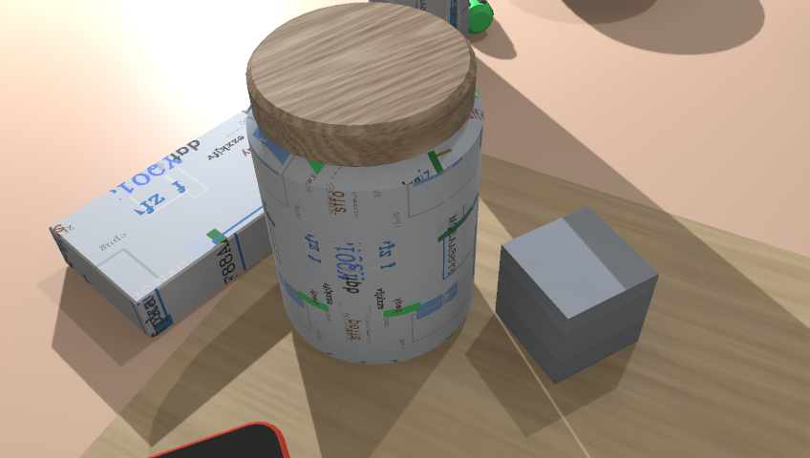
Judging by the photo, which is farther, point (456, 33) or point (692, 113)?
point (692, 113)

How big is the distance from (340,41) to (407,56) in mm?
23

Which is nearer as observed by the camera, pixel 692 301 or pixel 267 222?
pixel 267 222

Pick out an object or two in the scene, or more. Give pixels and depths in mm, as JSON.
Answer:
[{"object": "cube", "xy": [573, 293], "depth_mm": 261}]

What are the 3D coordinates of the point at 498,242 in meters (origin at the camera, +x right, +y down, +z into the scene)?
(0.040, 0.006, 0.332)

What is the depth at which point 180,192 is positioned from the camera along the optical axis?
326 millimetres

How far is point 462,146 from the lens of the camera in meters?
0.23

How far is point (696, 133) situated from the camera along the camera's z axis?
38.0 cm

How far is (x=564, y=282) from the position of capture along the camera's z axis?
26.4cm

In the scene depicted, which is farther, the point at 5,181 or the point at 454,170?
the point at 5,181

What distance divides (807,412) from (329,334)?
17.1 centimetres

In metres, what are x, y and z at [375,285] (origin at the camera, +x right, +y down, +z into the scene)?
(-0.009, 0.018, 0.251)

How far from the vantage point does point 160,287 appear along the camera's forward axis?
0.950 ft

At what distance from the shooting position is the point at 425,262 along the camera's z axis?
25.0 cm

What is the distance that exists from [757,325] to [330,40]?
0.639 ft

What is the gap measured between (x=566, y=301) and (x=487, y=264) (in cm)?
6.8

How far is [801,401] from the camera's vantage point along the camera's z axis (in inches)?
10.79

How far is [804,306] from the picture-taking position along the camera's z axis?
303mm
